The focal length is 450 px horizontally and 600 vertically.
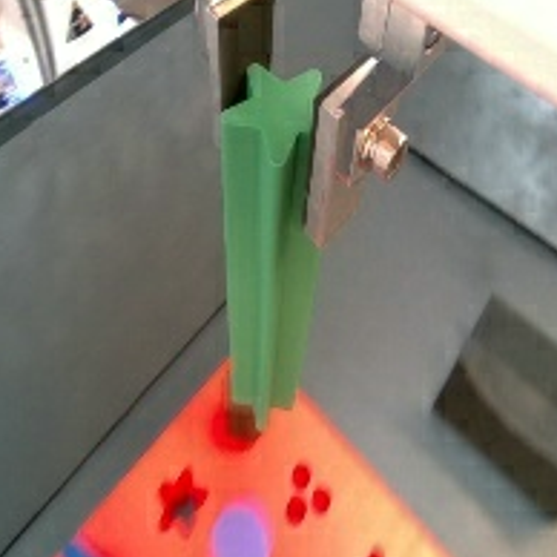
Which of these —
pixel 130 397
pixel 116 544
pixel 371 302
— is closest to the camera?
pixel 116 544

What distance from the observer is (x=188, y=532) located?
341 mm

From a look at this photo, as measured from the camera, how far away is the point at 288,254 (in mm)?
166

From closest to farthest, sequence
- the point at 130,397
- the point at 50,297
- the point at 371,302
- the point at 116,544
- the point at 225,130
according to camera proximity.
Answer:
the point at 225,130 < the point at 116,544 < the point at 50,297 < the point at 130,397 < the point at 371,302

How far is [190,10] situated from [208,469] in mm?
338

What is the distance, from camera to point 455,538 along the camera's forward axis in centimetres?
39.2

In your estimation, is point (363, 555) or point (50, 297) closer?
point (363, 555)

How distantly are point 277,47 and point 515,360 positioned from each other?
0.354 metres

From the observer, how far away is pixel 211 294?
469 millimetres

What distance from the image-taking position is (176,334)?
44.7cm

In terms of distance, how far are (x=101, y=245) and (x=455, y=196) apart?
1.396 ft

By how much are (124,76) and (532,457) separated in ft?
1.424

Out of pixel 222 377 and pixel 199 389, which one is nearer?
pixel 222 377

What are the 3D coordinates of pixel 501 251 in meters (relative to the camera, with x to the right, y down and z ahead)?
(0.260, -0.024, 0.539)

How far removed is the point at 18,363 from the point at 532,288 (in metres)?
0.525

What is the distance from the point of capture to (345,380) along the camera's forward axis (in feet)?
1.491

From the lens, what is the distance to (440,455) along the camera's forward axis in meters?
0.424

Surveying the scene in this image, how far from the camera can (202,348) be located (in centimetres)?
46.1

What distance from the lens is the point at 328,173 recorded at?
4.79 inches

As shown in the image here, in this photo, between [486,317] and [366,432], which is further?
[486,317]

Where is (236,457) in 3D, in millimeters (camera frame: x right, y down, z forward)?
(-34, 108, 362)

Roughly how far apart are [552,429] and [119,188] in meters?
0.438

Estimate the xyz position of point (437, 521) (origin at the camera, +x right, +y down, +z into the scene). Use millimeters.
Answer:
(137, 157, 398)
